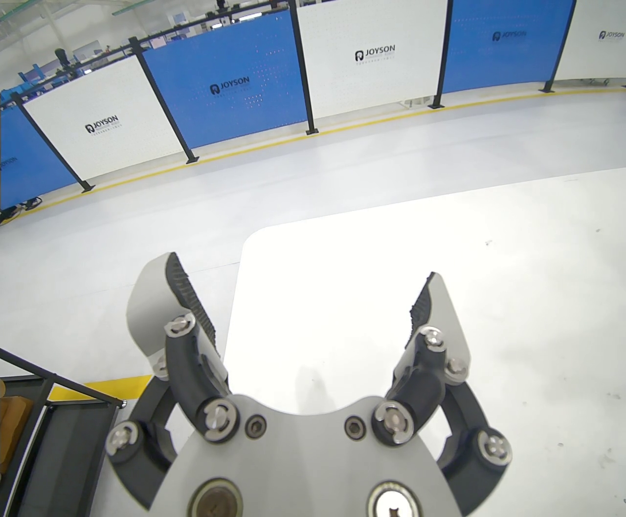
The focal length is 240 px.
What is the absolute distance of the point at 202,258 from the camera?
5.126 ft

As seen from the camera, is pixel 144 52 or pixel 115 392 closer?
pixel 115 392

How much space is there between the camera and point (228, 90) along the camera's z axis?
238.7 cm

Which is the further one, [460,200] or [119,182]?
[119,182]

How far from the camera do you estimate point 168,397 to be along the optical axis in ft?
0.280

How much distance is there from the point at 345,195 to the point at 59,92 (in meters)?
2.947

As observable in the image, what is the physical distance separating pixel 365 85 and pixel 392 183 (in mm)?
1565

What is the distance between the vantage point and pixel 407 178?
68.84 inches

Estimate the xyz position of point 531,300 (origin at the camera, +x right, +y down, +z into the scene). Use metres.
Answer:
(0.276, 0.044, 0.268)

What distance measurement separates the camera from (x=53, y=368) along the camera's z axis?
3.844 feet

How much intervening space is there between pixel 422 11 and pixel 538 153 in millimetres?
1755

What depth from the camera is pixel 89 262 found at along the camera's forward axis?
176.3cm

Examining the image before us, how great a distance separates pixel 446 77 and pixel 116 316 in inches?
149.32

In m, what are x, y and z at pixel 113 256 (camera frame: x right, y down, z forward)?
(-1.483, -0.060, 1.762)

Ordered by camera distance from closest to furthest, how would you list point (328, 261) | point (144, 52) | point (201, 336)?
point (201, 336) < point (328, 261) < point (144, 52)

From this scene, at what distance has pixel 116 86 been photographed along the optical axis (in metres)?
2.140

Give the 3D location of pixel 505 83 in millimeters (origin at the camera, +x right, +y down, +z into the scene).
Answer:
(2376, -2126, 2520)

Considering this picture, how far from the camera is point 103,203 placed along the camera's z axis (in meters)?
2.432

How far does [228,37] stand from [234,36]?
5.1cm

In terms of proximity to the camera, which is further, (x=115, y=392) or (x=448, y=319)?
(x=115, y=392)

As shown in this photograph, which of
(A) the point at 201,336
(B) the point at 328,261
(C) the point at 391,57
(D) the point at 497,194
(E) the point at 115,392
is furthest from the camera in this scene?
(C) the point at 391,57

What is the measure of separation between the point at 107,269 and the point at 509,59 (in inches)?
176.05

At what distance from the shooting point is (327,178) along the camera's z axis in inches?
77.32
